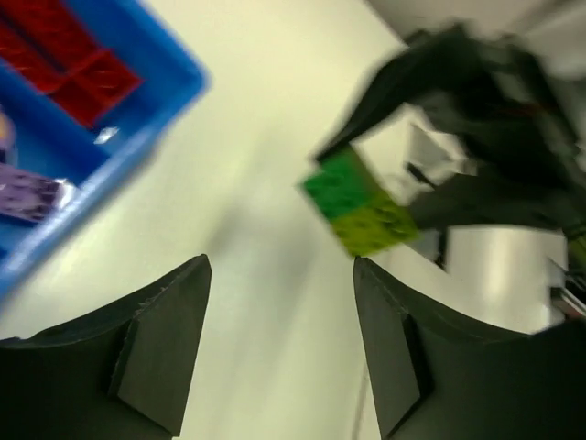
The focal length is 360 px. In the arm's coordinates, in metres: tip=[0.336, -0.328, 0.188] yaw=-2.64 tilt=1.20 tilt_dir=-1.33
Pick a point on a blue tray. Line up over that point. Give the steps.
Blue tray: at (56, 148)
Spot straight below the gripper: (162, 290)
Offset right in the picture ~ -0.090 m
Offset up in the picture ~ 0.096 m
Picture right, in the arm's axes = (cos(yaw), sin(yaw)) = (cos(-2.64), sin(-2.64)) = (-0.877, -0.481)
Picture up, in the arm's axes = (-sin(yaw), cos(yaw)) = (0.481, -0.877)
Move = offset right * picture right + offset up * picture up = -0.090 * (-0.877, -0.481) + 0.096 * (0.481, -0.877) = (0.125, -0.041) m
New position = tip + move = (0.336, -0.328) + (0.125, -0.041) = (0.461, -0.369) m
Distance to move = sqrt(0.125**2 + (-0.041)**2) = 0.132 m
Lined up to begin with (within 0.02 m)? 0.132 >= 0.02, so no
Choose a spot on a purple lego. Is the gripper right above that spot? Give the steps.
Purple lego: at (29, 194)
Spot straight below the gripper: (162, 290)
Offset right in the picture ~ -0.099 m
Offset up in the picture ~ 0.057 m
Picture right, in the arm's axes = (cos(yaw), sin(yaw)) = (cos(-2.64), sin(-2.64)) = (-0.877, -0.481)
Picture up, in the arm's axes = (-sin(yaw), cos(yaw)) = (0.481, -0.877)
Move = offset right * picture right + offset up * picture up = -0.099 * (-0.877, -0.481) + 0.057 * (0.481, -0.877) = (0.114, -0.002) m
New position = tip + move = (0.336, -0.328) + (0.114, -0.002) = (0.450, -0.330) m
Distance to move = sqrt(0.114**2 + (-0.002)**2) = 0.114 m
Lined up (within 0.02 m)? 0.114 >= 0.02, so no
